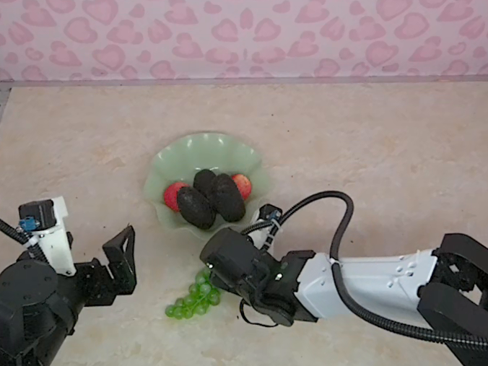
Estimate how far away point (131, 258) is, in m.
0.68
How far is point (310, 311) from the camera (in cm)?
64.9
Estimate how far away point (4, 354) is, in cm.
51.5
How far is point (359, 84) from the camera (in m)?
1.24
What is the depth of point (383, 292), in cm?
54.7
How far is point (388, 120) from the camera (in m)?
1.17
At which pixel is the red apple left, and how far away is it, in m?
(171, 192), 0.989 m
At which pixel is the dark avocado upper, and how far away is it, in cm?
(195, 210), 94.2 cm
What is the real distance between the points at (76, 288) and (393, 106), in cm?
83.3
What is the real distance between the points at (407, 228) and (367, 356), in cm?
25.6
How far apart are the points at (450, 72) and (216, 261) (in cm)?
83.3
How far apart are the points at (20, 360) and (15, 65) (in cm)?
85.7
